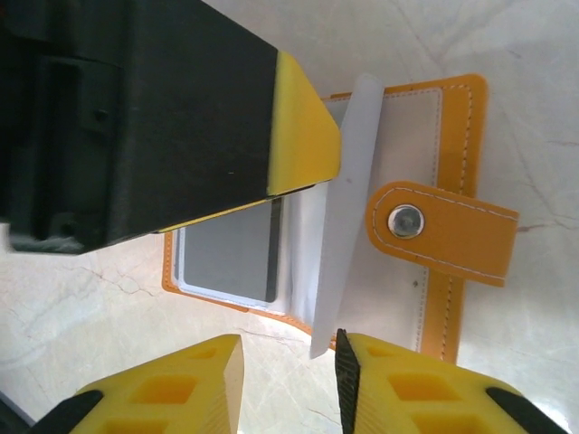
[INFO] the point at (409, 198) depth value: 10 cm
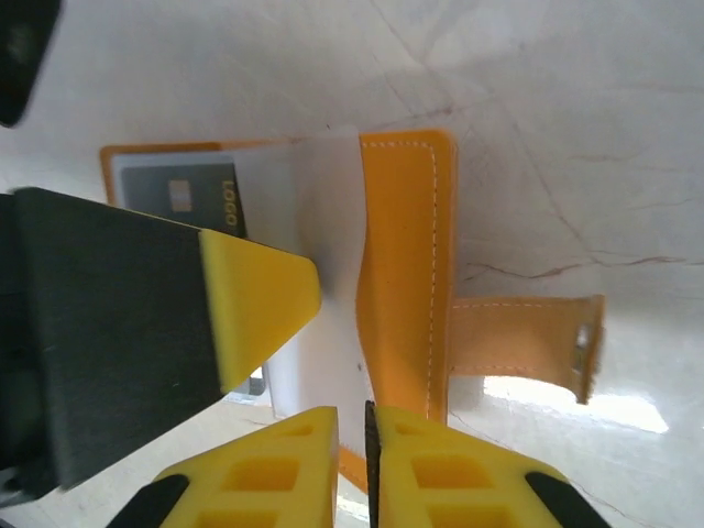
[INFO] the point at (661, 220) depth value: 11 cm
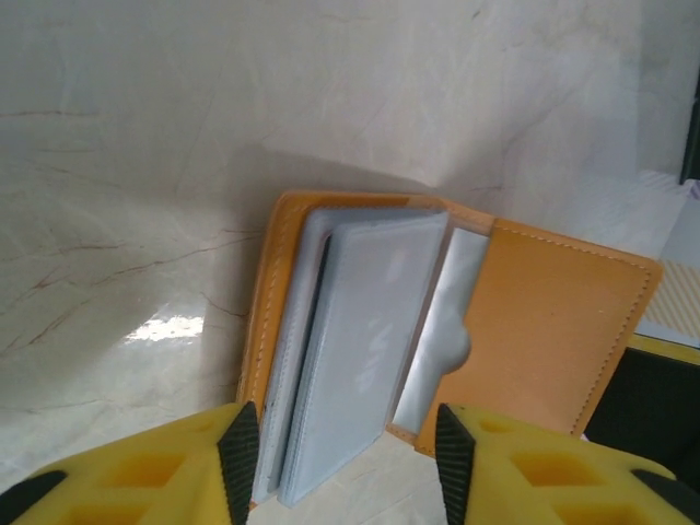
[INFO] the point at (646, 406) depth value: 16 cm
